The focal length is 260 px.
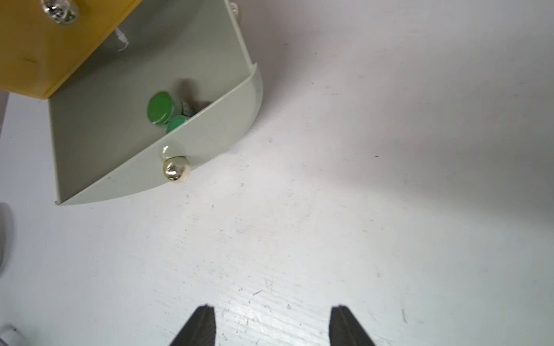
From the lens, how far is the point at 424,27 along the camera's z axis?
0.213 metres

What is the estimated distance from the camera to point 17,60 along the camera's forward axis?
0.204 m

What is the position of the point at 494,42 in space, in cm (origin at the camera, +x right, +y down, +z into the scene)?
(15.7, -8.8, 19.4)

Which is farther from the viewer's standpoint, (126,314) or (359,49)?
(126,314)

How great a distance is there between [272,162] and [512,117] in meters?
0.182

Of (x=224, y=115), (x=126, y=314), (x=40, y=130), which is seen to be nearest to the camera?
(x=224, y=115)

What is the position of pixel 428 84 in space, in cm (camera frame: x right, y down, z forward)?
(11.7, -6.5, 20.8)

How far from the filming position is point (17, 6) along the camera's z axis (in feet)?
0.563

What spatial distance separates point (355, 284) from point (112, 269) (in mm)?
297

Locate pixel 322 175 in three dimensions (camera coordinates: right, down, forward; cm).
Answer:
(4.0, 0.2, 23.4)

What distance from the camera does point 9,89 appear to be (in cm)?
22.4

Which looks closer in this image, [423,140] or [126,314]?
[423,140]

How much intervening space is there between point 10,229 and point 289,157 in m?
0.526

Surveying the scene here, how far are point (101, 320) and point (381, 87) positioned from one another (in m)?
0.405

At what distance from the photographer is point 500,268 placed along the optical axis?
180mm

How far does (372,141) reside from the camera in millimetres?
221

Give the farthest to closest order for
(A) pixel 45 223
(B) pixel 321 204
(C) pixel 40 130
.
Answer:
(C) pixel 40 130 > (A) pixel 45 223 > (B) pixel 321 204

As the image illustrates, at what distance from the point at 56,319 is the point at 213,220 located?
0.984 feet

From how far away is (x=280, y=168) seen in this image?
0.825 ft

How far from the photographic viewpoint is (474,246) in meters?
0.187

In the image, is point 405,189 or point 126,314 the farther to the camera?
point 126,314

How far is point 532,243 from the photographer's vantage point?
0.175 metres

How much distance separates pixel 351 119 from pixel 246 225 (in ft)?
0.442
